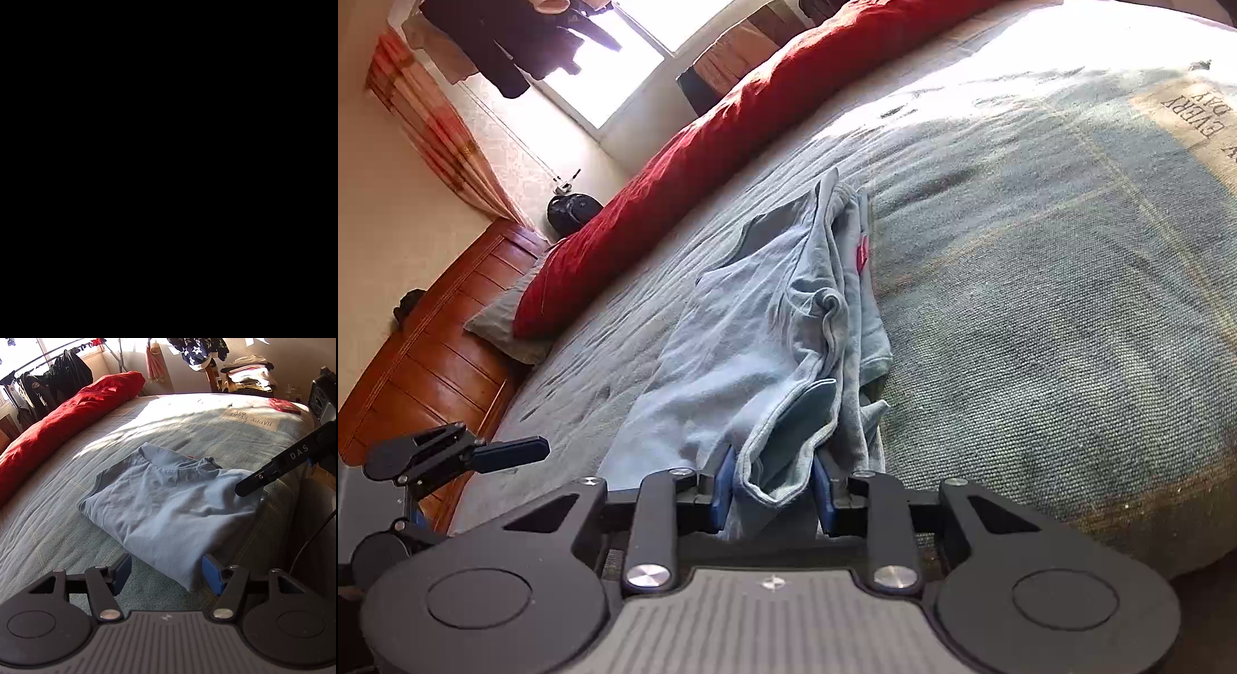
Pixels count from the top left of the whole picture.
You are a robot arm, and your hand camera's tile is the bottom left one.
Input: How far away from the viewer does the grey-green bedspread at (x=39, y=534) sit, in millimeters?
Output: 344 millimeters
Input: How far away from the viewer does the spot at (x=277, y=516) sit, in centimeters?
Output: 24.5 centimeters
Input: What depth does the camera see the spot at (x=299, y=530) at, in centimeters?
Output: 28.4 centimeters
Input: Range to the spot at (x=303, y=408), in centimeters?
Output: 45.7 centimeters
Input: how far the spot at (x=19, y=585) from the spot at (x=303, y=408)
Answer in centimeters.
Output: 90.2 centimeters
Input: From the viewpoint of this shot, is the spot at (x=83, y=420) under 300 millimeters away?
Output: No
